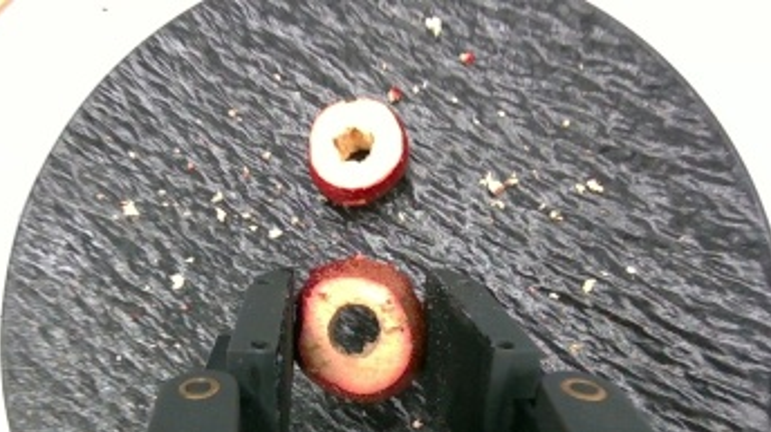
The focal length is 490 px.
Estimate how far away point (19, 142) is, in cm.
19.1
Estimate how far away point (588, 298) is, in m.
0.13
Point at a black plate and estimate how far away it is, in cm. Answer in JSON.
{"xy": [570, 108], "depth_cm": 13.4}
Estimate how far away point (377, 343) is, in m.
0.09
